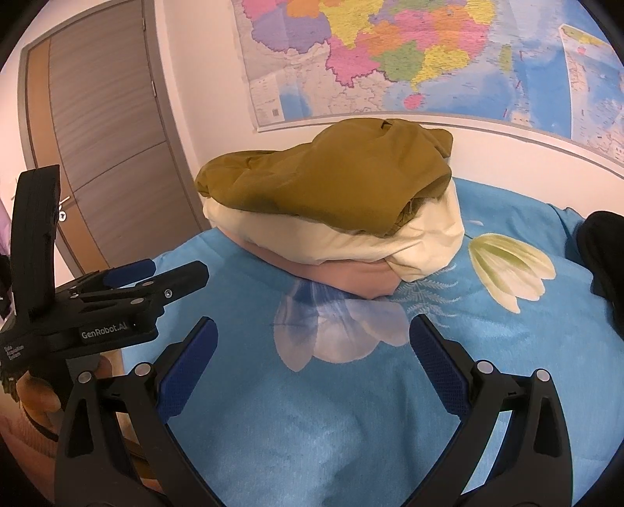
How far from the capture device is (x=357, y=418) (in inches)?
5.20

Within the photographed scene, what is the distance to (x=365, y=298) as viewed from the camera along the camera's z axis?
0.22 metres

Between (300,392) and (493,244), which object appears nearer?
(300,392)

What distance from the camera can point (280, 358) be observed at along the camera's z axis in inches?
7.30

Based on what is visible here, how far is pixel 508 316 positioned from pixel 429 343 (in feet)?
0.47

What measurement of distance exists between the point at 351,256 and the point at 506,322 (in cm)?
15.8

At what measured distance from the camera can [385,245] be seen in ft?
0.65

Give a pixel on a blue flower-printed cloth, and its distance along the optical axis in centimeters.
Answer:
(351, 410), 13.8 centimeters

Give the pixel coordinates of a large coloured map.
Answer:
(429, 59)

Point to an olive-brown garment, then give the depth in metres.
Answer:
(332,183), 0.196 metres

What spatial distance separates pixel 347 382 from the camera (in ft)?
0.52

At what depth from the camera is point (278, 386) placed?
16.4 centimetres

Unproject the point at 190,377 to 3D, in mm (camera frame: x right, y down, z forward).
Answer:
(-48, 50, 78)

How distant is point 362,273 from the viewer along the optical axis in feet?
0.72

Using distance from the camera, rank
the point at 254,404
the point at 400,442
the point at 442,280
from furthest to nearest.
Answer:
the point at 442,280, the point at 254,404, the point at 400,442

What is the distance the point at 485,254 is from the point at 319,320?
0.20 metres

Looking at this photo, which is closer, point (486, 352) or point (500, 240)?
point (486, 352)

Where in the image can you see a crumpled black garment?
[601, 250]

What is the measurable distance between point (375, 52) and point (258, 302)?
47.8cm

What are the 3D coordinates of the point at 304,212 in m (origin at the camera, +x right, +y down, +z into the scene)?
(-0.005, -0.037, 0.210)

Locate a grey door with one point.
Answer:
(109,137)

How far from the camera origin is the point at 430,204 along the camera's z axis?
218mm
